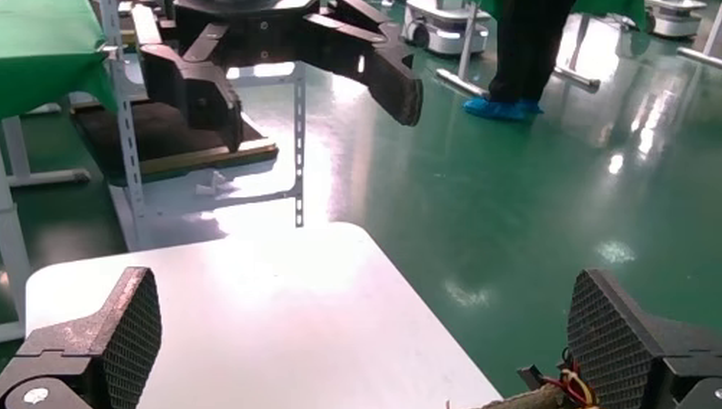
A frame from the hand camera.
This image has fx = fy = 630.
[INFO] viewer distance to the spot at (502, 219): 2.4 m
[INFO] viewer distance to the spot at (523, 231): 2.3 m
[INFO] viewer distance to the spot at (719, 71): 4.1 m
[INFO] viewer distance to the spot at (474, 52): 4.0 m
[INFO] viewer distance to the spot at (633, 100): 3.6 m
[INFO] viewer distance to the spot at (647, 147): 3.0 m
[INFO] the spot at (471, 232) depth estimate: 2.3 m
